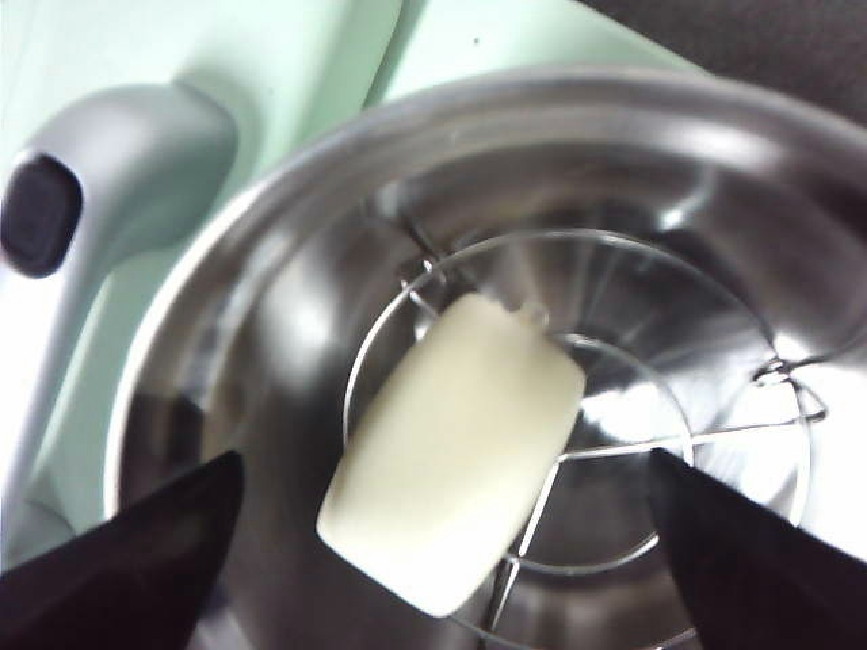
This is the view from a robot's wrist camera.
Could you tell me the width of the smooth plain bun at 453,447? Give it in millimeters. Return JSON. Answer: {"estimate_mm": 36}
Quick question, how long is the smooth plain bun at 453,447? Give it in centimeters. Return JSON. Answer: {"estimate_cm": 6.0}
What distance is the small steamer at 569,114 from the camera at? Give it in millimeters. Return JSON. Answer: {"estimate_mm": 101}
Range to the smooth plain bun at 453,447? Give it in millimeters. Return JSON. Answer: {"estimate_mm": 112}
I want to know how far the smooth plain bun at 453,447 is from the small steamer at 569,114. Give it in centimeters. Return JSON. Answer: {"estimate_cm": 6.1}
